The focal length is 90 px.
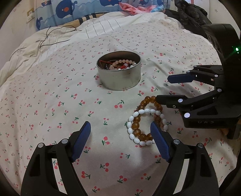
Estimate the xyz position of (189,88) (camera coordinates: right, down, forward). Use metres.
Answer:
(0.157, -0.023, 0.166)

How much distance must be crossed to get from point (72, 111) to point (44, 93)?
0.435 ft

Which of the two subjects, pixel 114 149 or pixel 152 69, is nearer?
pixel 114 149

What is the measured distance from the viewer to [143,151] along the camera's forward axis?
0.117 metres

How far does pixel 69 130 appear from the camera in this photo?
0.475ft

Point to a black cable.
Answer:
(55, 28)

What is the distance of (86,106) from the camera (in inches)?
6.59

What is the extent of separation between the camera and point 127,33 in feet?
1.226

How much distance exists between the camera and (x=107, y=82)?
0.610 feet

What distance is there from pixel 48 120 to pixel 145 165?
0.207 metres

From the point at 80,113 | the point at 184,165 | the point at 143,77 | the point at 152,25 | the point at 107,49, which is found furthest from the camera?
the point at 152,25

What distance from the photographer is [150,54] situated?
248mm

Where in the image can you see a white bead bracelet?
[132,122]

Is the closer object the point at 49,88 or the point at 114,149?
the point at 114,149

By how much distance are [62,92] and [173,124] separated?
0.249m

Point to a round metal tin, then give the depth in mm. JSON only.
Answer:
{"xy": [119, 74], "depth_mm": 161}

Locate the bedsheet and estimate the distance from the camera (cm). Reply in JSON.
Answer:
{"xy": [60, 93], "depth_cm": 19.5}

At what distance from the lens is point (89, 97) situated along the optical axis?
0.179 m

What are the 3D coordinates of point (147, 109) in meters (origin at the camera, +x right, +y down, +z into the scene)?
(0.046, 0.018, 0.149)

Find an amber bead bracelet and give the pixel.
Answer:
(150, 99)

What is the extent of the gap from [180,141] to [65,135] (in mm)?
175

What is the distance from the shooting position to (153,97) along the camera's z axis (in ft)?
0.551
